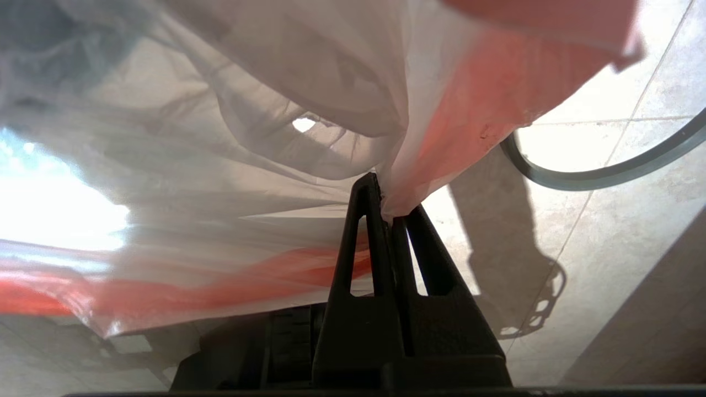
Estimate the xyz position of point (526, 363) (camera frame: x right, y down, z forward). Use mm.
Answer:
(380, 364, 785)

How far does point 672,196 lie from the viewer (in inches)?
18.27

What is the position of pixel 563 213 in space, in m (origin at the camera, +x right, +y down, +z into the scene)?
(0.279, 0.018, 0.475)

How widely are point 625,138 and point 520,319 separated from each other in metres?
0.388

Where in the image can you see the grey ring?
(606,175)

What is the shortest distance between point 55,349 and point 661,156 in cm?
100.5

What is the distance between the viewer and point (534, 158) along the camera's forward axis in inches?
16.13

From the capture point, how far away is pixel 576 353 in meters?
0.766

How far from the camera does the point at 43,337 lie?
2.043 feet

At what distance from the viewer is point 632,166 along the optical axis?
16.74 inches

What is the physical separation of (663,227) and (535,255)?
0.587 ft

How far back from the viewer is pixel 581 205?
46.7 cm

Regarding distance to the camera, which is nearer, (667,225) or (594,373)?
(667,225)

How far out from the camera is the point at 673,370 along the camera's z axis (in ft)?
2.782

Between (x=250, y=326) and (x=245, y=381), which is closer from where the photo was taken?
(x=245, y=381)

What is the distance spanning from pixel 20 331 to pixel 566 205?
0.893 m

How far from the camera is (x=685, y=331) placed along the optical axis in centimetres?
71.7

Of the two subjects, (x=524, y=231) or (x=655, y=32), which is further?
(x=524, y=231)
